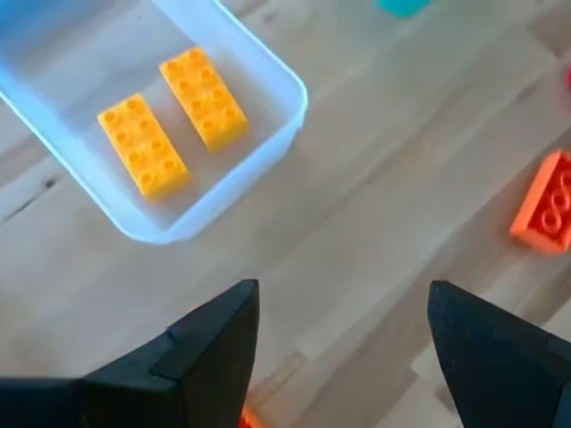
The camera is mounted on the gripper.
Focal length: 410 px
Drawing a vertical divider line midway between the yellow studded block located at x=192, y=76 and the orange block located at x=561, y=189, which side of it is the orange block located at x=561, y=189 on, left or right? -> Right
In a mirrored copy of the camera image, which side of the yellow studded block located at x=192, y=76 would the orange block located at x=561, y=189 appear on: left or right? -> Left
